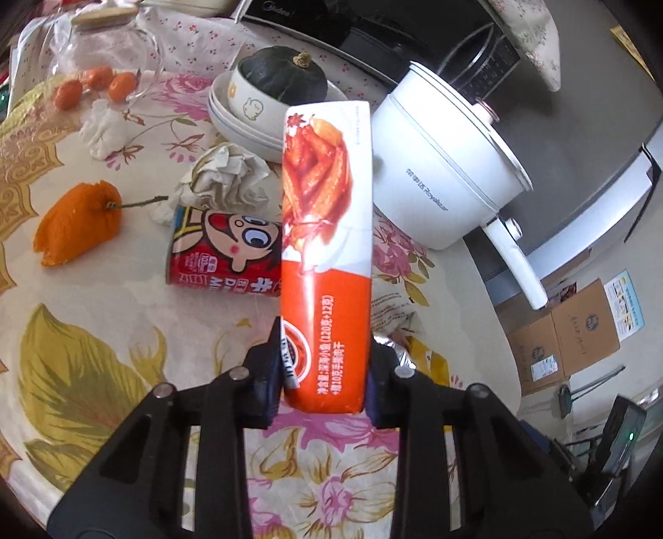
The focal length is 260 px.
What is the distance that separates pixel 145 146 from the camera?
18.8cm

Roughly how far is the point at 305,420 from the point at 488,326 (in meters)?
0.337

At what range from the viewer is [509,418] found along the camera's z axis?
4.9 cm

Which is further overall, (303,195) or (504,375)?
(504,375)

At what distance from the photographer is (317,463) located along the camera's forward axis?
132 mm

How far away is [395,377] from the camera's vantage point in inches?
3.01

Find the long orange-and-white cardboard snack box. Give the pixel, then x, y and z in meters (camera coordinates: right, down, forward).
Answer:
(325, 257), at (0.002, -0.001, 0.087)

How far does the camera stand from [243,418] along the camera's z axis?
0.065m

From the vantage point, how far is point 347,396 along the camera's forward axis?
0.087 metres

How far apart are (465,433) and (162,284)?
18.0cm

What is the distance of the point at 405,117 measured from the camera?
237mm

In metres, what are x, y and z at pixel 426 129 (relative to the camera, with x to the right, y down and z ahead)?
(0.110, -0.136, 0.224)

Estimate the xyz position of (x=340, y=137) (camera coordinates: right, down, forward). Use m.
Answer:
(0.007, -0.045, 0.084)

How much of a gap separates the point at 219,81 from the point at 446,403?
0.330 m

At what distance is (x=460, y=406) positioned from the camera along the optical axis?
6.5cm

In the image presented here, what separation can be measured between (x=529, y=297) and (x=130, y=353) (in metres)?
0.515

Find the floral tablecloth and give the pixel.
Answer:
[104, 353]

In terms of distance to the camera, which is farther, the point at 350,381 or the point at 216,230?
the point at 216,230
